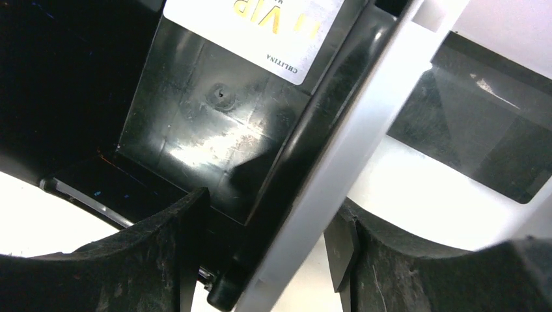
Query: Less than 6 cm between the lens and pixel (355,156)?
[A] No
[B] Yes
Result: A
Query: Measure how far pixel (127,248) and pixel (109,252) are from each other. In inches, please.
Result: 0.2 in
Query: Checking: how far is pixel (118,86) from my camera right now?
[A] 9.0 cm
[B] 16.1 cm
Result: B
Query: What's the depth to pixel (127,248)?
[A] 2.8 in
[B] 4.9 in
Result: A
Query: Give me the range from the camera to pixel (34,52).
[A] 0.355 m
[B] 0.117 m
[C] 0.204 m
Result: B
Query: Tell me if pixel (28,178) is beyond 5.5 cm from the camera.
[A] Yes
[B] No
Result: A
